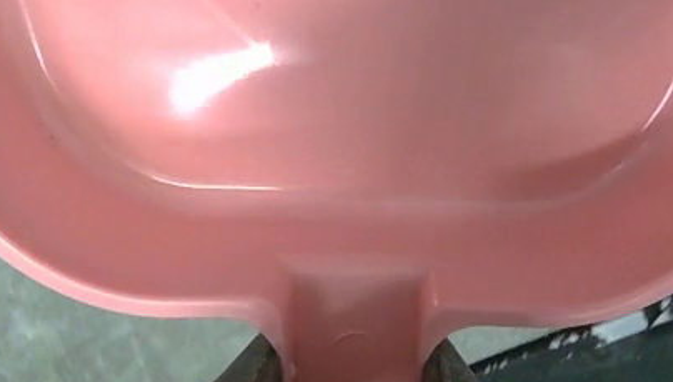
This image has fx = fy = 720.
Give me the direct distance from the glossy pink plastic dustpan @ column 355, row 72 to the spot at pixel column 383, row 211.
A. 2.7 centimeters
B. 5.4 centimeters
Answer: A
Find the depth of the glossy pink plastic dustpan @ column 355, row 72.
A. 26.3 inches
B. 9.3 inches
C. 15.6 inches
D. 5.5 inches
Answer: D
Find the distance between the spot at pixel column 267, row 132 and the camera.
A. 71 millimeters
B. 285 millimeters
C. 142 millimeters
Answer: C
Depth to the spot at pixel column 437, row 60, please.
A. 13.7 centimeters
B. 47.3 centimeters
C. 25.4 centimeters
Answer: A
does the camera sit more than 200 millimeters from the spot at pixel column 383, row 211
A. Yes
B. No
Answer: B
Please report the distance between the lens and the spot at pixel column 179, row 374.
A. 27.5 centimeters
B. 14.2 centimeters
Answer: A
